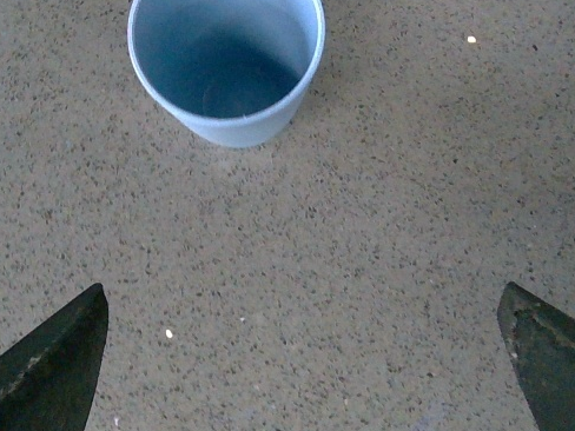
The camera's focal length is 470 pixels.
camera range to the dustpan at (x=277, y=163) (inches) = No dustpan in view.
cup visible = YES.
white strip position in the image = Not in frame.
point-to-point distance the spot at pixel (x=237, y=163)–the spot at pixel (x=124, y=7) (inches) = 5
